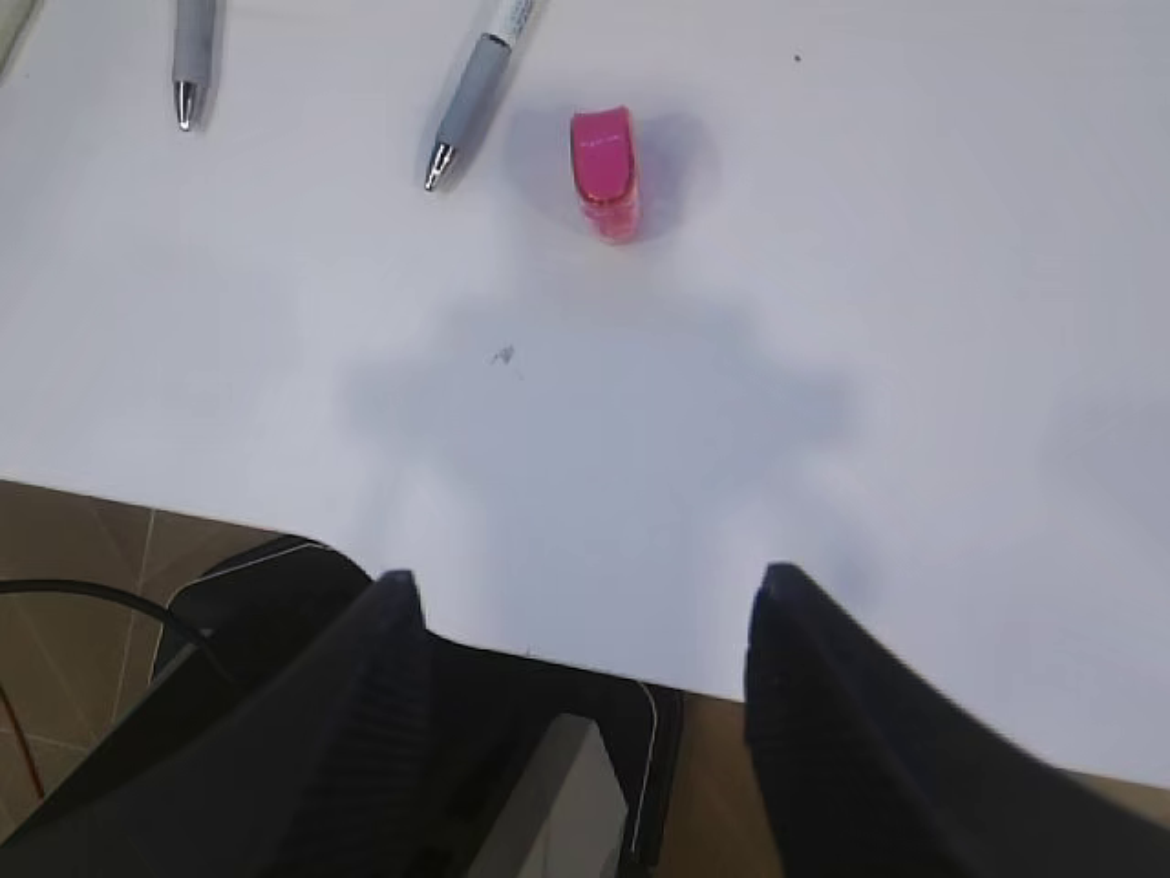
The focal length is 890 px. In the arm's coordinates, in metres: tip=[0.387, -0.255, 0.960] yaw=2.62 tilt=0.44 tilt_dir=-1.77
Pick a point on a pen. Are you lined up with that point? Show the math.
Pen: pixel (485, 68)
Spot straight below the gripper: (648, 475)
Error right in the image ≈ -0.055 m
Error up in the image ≈ 0.137 m
Image right, in the arm's axes = (cos(yaw), sin(yaw)) = (cos(2.62), sin(2.62)) = (-0.867, 0.498)
Image up, in the arm's axes = (-sin(yaw), cos(yaw)) = (-0.498, -0.867)
Move = error right * image right + error up * image up = -0.055 * (-0.867, 0.498) + 0.137 * (-0.498, -0.867) = (-0.021, -0.146) m
New position = tip + move = (0.387, -0.255) + (-0.021, -0.146) = (0.366, -0.401) m
Distance to move = sqrt((-0.021)^2 + (-0.146)^2) = 0.148 m
Lined up (within 0.02 m)? 0.148 >= 0.02, so no
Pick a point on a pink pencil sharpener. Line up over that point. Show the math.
Pink pencil sharpener: pixel (604, 136)
Spot straight below the gripper: (648, 475)
Error right in the image ≈ -0.011 m
Error up in the image ≈ 0.106 m
Image right, in the arm's axes = (cos(yaw), sin(yaw)) = (cos(2.62), sin(2.62)) = (-0.867, 0.498)
Image up, in the arm's axes = (-sin(yaw), cos(yaw)) = (-0.498, -0.867)
Move = error right * image right + error up * image up = -0.011 * (-0.867, 0.498) + 0.106 * (-0.498, -0.867) = (-0.043, -0.097) m
New position = tip + move = (0.387, -0.255) + (-0.043, -0.097) = (0.344, -0.352) m
Distance to move = sqrt((-0.043)^2 + (-0.097)^2) = 0.106 m
Lined up before the move (within 0.02 m)? 0.106 >= 0.02, so no
